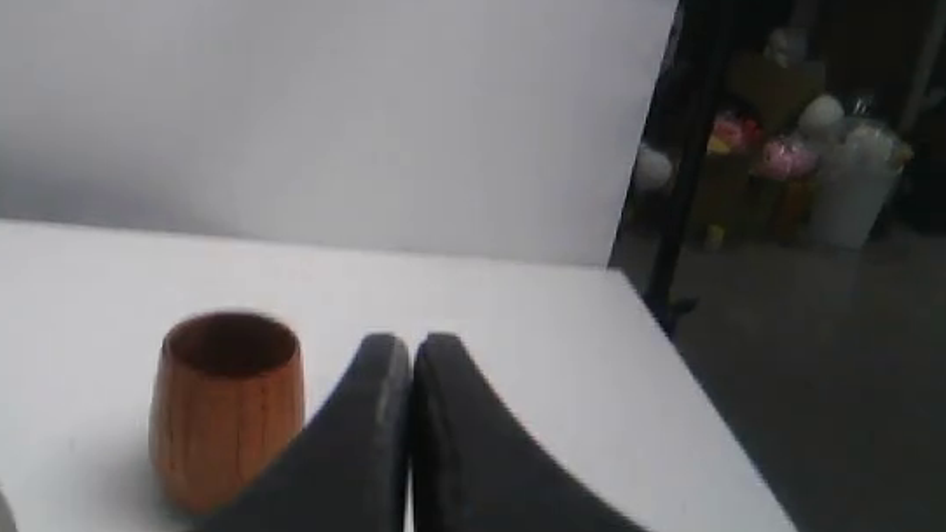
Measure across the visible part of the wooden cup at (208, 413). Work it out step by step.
Real span ≈ 7.1 cm
Edge pixels: (152, 413), (302, 413)
Apparent span = 302 - 152 = 150 px
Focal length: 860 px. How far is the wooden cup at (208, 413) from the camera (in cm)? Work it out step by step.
Distance from the camera = focal length * real span / apparent span = 860 * 7.1 / 150 = 40.7 cm
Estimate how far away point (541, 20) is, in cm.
69.2
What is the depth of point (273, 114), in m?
0.71
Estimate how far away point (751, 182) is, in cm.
327.4
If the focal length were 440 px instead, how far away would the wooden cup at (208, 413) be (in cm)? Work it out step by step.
Distance from the camera = focal length * real span / apparent span = 440 * 7.1 / 150 = 20.8 cm
